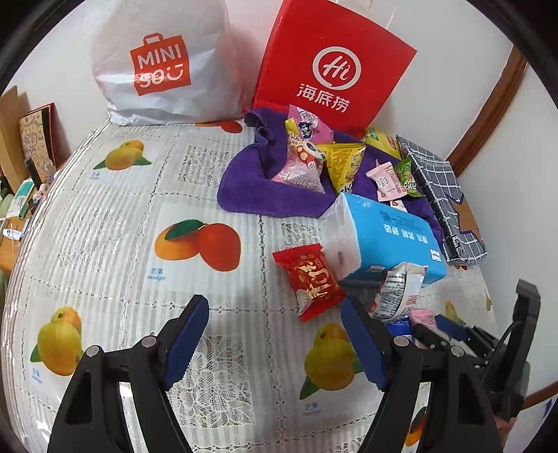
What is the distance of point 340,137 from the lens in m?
0.36

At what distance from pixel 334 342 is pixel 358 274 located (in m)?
0.07

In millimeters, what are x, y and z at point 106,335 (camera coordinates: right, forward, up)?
(-136, 120, -76)

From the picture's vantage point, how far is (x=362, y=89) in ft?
0.94

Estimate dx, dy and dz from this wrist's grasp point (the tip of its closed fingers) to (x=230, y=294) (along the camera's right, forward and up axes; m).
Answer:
(-0.038, 0.046, -0.010)

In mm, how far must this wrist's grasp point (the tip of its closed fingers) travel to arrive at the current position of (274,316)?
55

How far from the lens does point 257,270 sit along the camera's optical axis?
197 mm

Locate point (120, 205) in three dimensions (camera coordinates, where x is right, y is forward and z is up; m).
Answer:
(-0.166, 0.185, 0.039)

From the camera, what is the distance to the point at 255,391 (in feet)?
0.44

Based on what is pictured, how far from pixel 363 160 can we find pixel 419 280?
28.3 cm

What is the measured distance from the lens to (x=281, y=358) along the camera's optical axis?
0.16 meters

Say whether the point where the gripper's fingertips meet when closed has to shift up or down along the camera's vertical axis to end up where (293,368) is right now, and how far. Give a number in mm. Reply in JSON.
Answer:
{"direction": "down", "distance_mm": 70}

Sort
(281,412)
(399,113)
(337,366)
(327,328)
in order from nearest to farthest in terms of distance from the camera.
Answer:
1. (281,412)
2. (337,366)
3. (327,328)
4. (399,113)

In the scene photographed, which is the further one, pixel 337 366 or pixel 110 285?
pixel 337 366

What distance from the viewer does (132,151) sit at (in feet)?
0.75

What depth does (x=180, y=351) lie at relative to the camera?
0.239 feet

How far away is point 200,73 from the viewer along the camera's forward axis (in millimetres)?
218

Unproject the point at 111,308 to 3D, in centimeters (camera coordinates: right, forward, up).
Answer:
(-13.6, 13.4, -5.5)

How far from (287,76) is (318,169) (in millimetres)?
190

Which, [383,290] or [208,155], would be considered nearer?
[383,290]

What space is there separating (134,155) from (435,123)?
2.459ft

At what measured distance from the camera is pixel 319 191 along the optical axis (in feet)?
0.82

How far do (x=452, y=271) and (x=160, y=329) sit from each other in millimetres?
462

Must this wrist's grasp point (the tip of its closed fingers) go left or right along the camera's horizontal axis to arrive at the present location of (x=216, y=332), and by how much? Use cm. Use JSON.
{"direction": "left", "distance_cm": 4.6}

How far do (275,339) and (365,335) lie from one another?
4.06 inches

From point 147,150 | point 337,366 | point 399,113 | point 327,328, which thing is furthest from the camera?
point 399,113

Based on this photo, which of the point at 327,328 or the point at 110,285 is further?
the point at 327,328
